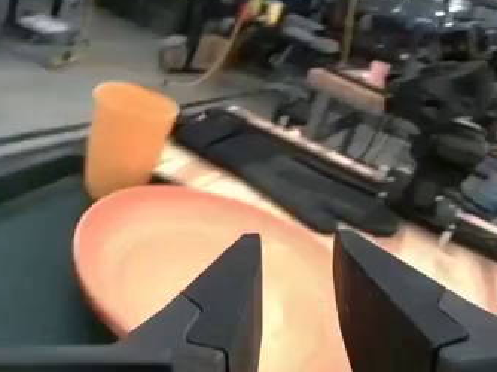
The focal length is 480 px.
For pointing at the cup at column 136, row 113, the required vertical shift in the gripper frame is down.
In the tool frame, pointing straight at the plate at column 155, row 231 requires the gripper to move down.
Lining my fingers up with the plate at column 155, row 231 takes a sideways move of 9.7 cm to the left.
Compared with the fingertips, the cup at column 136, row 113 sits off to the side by 12.8 cm to the left.
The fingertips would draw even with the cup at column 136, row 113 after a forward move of 38.0 cm.
